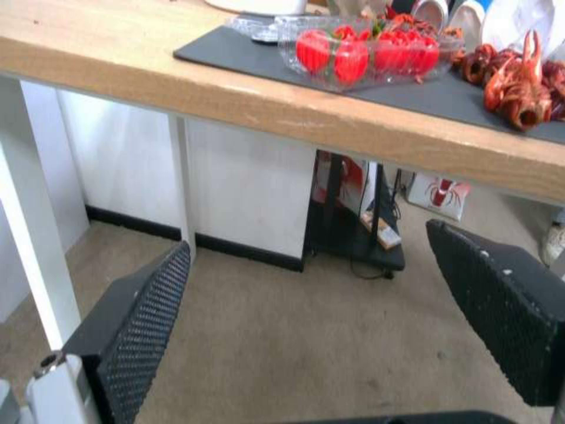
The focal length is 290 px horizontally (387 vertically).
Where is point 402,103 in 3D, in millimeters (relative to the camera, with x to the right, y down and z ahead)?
(99, -70, 236)

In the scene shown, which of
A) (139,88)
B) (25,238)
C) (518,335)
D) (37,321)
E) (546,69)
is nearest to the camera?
(518,335)

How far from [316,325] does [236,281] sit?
0.310 m

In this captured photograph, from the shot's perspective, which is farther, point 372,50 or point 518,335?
point 372,50

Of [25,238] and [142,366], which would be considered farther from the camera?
[25,238]

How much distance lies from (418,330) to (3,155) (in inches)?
43.78

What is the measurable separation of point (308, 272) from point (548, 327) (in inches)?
41.76

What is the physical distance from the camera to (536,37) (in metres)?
0.249

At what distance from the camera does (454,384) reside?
2.912ft

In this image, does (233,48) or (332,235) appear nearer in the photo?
(233,48)

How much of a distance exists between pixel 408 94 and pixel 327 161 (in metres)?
0.932

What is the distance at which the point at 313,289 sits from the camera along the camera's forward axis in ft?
3.491

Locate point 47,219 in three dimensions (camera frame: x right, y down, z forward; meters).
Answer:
(-0.358, 0.003, 0.427)

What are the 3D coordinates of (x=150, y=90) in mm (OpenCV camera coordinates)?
(-104, -75, 222)

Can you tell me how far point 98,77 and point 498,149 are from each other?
30.4 cm

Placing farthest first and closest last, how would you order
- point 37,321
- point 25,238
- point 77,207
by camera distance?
point 77,207, point 37,321, point 25,238

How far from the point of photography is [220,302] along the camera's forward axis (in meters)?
0.974

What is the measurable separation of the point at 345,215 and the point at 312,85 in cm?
106.6

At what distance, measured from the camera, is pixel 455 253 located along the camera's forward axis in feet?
0.320

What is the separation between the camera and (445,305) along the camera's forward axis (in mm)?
1105

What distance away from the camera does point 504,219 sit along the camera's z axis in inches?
63.11

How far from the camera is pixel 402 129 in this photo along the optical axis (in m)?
0.205

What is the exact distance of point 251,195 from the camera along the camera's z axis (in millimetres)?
1004
